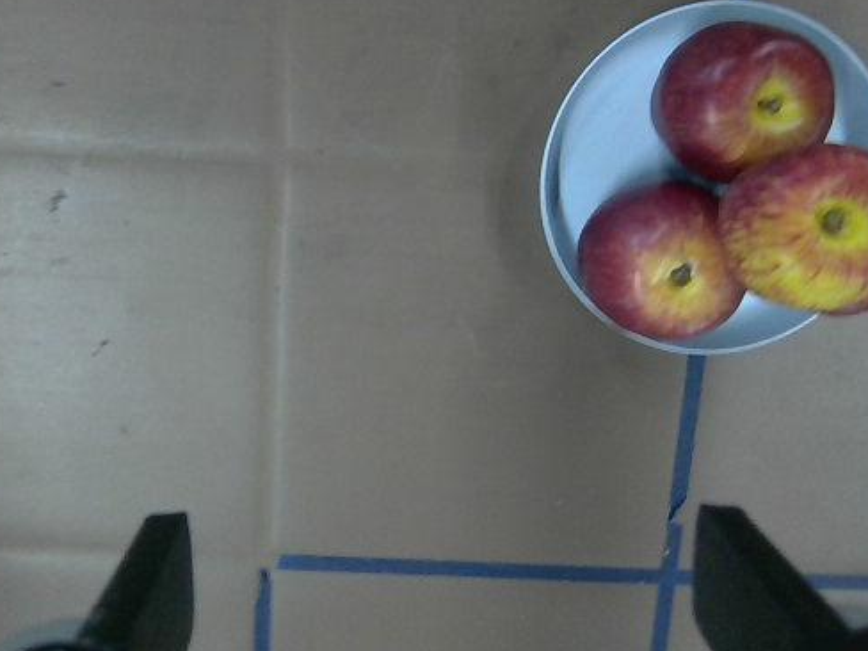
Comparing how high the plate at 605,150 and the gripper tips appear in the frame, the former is higher.
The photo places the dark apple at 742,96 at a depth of 363 mm.
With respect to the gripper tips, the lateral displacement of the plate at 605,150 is 104 mm to the right.
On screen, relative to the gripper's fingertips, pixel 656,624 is lower.
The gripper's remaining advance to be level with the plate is 279 mm.
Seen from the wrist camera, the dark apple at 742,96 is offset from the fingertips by 147 mm to the right.
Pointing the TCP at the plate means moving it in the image up.
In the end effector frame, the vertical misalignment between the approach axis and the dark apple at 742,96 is 96 mm up.
